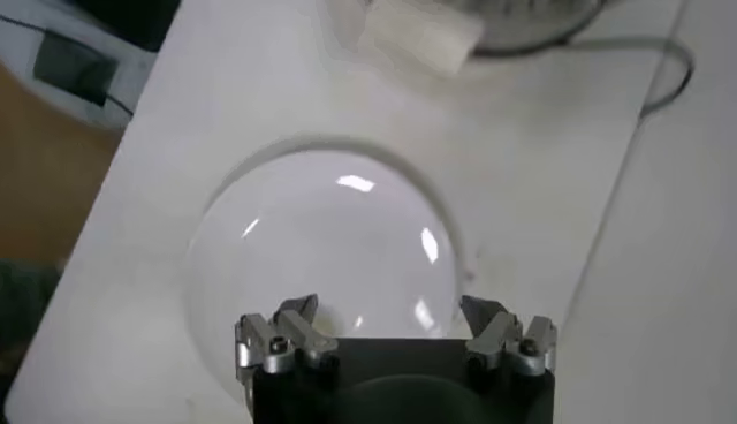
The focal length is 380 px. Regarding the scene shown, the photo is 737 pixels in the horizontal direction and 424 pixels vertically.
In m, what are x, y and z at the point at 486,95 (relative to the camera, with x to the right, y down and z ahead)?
(0.145, -0.151, 0.479)

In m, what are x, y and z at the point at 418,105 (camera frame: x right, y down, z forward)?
(0.057, -0.134, 0.466)

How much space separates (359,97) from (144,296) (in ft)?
1.115

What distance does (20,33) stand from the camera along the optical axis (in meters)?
0.850

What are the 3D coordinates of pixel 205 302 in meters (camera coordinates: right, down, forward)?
(-0.191, 0.101, 0.430)

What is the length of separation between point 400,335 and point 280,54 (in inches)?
14.32

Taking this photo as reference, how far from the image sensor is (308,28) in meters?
0.447

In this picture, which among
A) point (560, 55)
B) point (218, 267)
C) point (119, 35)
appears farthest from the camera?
point (119, 35)

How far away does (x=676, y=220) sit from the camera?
51.4cm

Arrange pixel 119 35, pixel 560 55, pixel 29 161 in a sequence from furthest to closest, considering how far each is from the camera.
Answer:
pixel 29 161 → pixel 119 35 → pixel 560 55

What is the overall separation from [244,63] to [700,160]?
61.8 cm

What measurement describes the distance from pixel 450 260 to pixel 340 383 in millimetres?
334

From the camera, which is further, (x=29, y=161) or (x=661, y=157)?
(x=29, y=161)

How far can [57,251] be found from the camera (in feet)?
3.435

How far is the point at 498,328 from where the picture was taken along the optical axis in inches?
6.57

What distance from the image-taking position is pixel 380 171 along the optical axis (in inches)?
17.01

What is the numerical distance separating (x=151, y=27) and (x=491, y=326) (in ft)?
3.333

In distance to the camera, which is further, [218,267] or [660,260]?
[660,260]

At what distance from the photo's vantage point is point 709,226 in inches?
20.66

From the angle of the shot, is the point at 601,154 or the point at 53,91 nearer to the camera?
the point at 601,154

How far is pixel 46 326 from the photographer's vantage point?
1.355 feet

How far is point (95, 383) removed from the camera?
1.378 ft

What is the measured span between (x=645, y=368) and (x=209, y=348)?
57.2 cm
